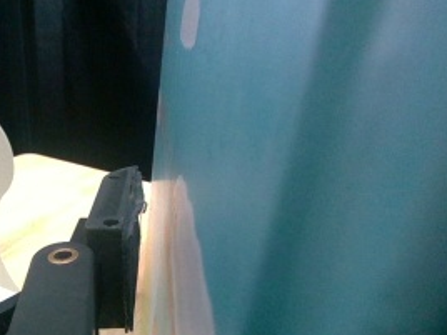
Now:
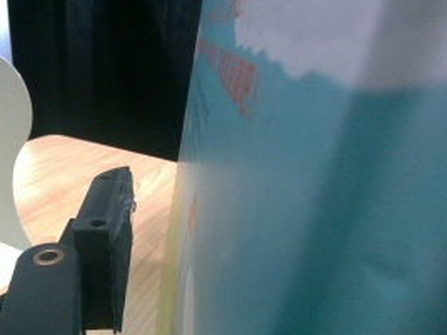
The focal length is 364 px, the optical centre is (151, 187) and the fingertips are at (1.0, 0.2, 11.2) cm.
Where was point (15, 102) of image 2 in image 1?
out of view
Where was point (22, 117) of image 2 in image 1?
[2, 160]
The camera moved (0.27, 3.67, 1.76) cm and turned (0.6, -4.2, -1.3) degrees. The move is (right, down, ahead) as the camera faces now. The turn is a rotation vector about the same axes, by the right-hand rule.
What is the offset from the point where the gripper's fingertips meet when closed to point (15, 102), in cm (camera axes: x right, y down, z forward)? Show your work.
Match in image 1: out of view, so can't triangulate
Estimated depth ≈ 27.7 cm
Right of the camera = (x − centre x) × depth / focal length = (15 − 151) × 27.7 / 364 = -10.3 cm
Down from the camera = (y − centre y) × depth / focal length = (102 − 187) × 27.7 / 364 = -6.5 cm
Offset = (right, down, depth) − fingertips = (-10.3, -6.5, 27.7) − (1.0, 0.2, 11.2) = (-11.3, -6.7, 16.5) cm
Between the fingers? no
